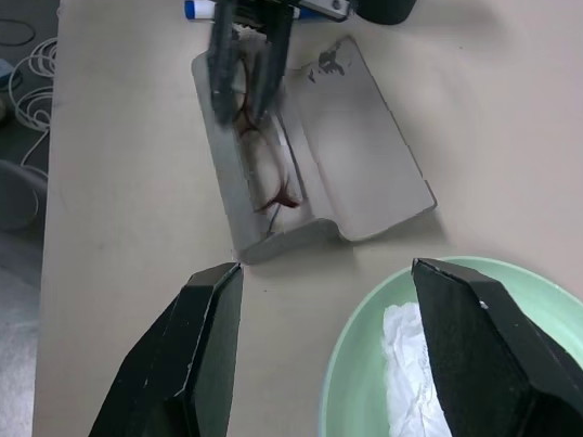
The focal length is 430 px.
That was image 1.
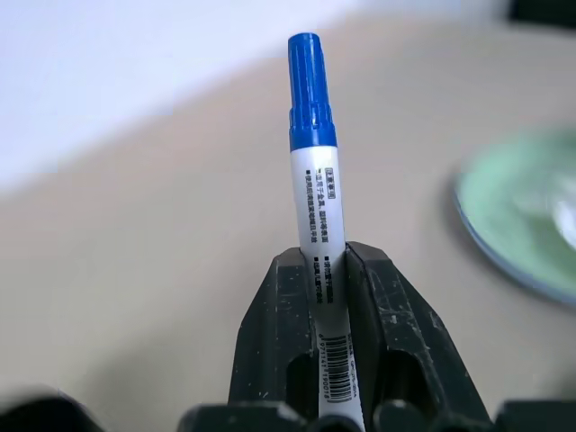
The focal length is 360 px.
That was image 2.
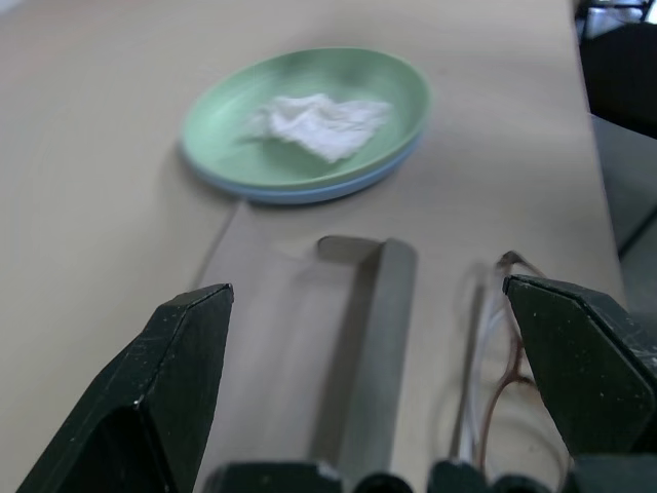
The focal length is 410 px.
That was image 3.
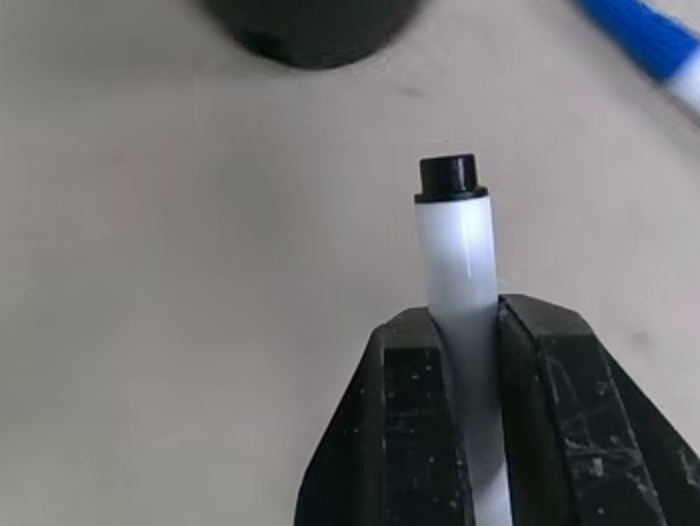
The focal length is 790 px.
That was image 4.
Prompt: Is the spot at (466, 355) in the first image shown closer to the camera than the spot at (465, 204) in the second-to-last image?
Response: yes

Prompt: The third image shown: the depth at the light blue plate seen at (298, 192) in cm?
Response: 24.8 cm

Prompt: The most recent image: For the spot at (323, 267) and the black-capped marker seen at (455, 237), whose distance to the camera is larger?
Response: the spot at (323, 267)

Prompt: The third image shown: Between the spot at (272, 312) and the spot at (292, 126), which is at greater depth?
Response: the spot at (292, 126)

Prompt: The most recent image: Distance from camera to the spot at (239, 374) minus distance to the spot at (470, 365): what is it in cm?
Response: 5.5 cm

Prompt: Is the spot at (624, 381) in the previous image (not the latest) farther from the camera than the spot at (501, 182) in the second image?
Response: no

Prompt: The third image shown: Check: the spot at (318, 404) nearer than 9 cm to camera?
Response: no

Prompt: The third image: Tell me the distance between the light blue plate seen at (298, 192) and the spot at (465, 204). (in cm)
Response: 10.3 cm

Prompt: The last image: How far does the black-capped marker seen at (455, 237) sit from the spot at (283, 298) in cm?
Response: 6.3 cm

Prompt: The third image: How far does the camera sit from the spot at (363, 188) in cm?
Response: 26.8 cm

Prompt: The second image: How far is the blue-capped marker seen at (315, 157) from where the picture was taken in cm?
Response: 9.0 cm

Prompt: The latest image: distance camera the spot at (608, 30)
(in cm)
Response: 15.6 cm

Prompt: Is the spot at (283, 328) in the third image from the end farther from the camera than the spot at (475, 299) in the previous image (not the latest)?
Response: no

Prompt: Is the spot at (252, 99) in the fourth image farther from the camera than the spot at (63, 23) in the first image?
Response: no

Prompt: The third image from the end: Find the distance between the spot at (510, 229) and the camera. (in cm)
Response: 25.8 cm

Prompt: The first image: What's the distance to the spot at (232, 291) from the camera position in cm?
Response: 7.5 cm

